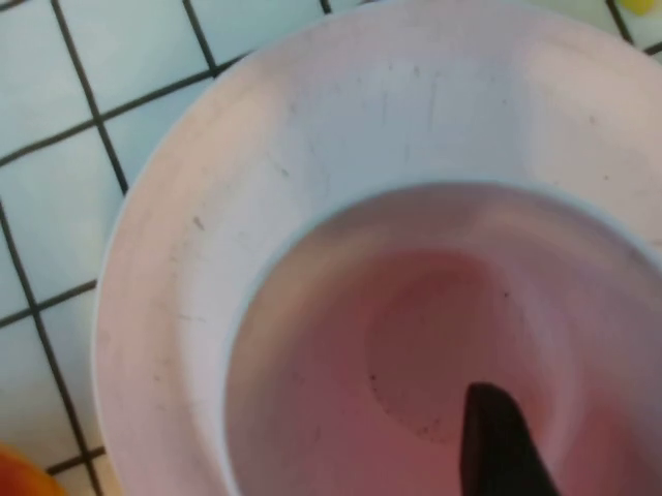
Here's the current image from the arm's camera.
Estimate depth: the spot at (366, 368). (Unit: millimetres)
202 millimetres.
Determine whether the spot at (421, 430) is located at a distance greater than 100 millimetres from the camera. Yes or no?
yes
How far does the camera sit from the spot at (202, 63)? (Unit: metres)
I'd estimate 0.22 metres.
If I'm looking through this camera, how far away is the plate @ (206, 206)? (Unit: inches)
Approximately 8 inches.
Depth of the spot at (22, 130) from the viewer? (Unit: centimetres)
That's 22 centimetres.
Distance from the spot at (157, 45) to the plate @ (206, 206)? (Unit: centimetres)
It comes to 6 centimetres.
